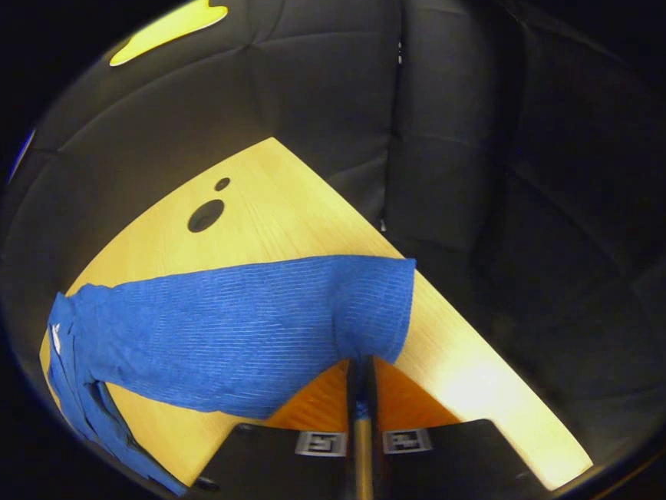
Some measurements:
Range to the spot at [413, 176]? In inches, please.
~21.8 in
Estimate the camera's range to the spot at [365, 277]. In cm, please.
~17.2 cm
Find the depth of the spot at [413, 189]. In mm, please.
~584 mm
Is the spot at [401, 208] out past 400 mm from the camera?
yes
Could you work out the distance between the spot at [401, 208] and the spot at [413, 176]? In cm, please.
~12.7 cm
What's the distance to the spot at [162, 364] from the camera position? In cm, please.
~16.1 cm
